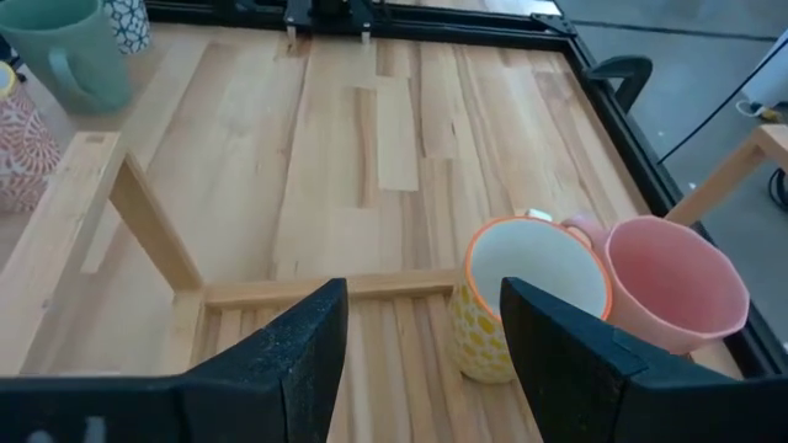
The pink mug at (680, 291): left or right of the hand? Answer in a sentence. Measured against the claw, the pink mug at (680, 291) lies right.
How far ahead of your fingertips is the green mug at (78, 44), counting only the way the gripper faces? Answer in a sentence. For the fingertips to be even with the green mug at (78, 44), the arm must advance 0.314 m.
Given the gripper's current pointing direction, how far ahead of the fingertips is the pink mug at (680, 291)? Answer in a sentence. The along-axis distance from the fingertips to the pink mug at (680, 291) works out to 0.151 m.
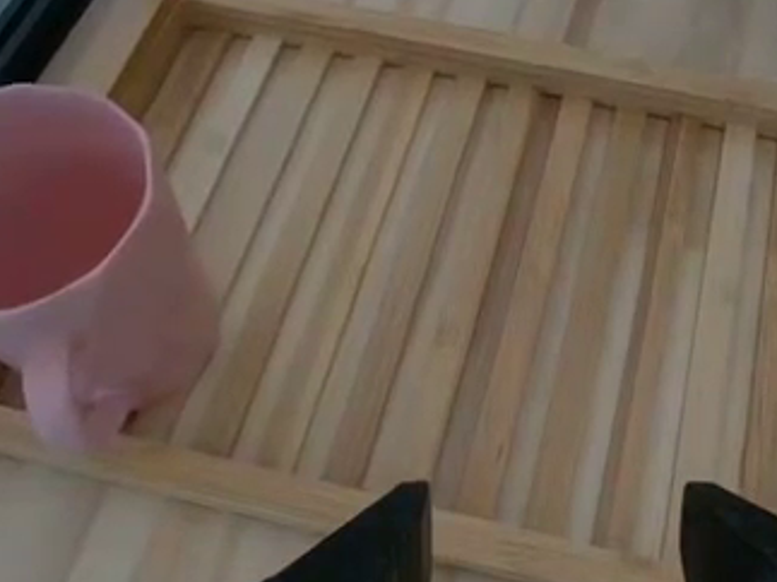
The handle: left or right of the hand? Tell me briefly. Measured against the claw, the handle lies left.
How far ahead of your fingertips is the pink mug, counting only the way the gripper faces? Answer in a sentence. For the fingertips to be even with the pink mug, the arm must advance 0.185 m.
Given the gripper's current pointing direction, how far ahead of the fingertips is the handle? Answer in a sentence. The along-axis distance from the fingertips to the handle works out to 0.129 m.
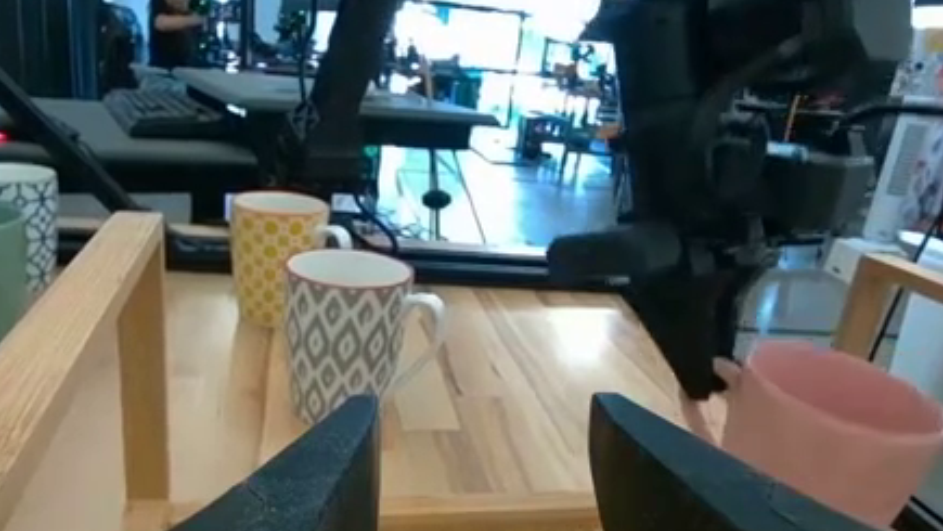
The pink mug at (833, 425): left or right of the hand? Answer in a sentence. Measured against the claw, the pink mug at (833, 425) lies right.
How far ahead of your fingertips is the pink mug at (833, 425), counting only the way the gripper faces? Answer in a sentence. For the fingertips to be even with the pink mug at (833, 425), the arm must advance 0.165 m.
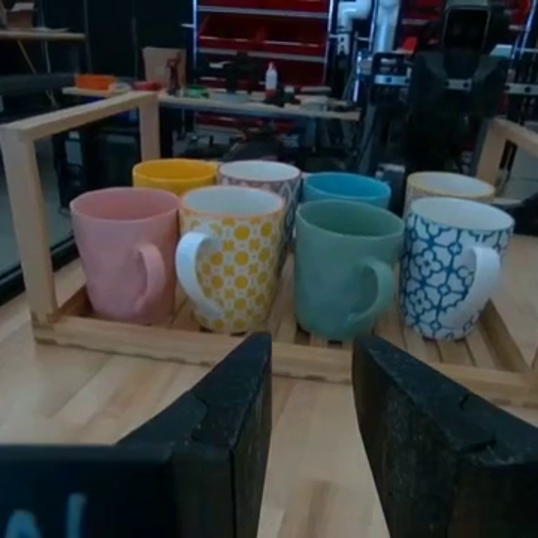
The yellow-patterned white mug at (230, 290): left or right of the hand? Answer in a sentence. Measured against the claw, the yellow-patterned white mug at (230, 290) lies left.
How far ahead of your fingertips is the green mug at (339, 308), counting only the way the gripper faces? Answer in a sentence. For the fingertips to be even with the green mug at (339, 308), the arm must advance 0.249 m.
